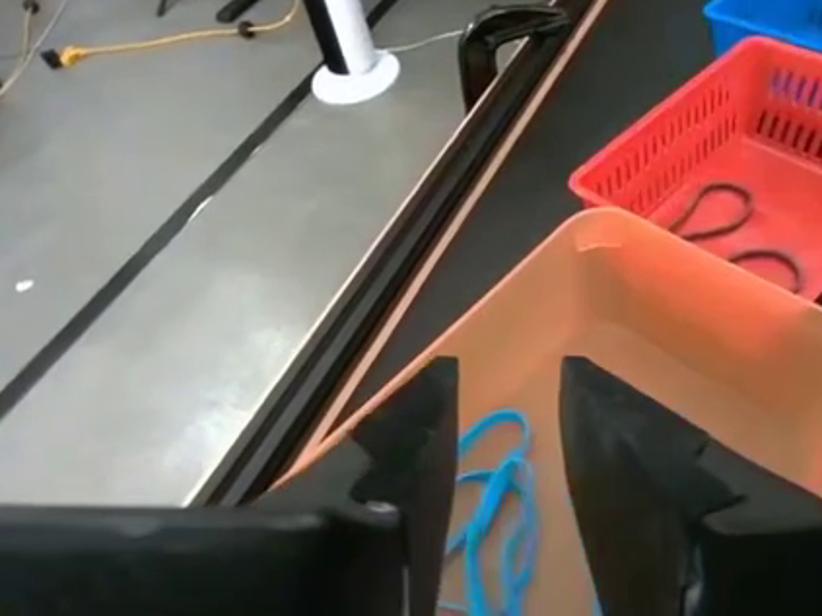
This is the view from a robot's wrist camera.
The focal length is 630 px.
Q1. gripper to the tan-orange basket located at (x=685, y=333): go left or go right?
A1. Right

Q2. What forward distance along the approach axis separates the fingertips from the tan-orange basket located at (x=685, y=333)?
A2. 144 mm

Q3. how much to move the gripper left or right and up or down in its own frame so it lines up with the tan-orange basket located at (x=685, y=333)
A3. 86 mm right, 59 mm down

